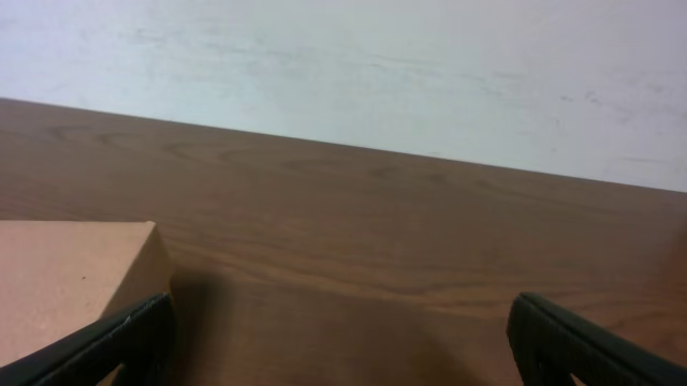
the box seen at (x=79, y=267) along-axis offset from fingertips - 86 mm.
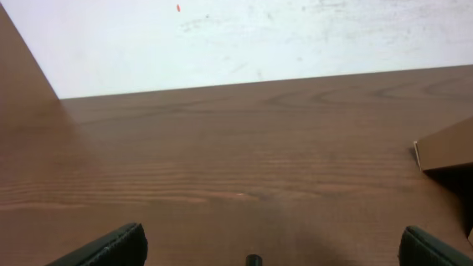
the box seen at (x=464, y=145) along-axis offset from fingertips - 148 mm.
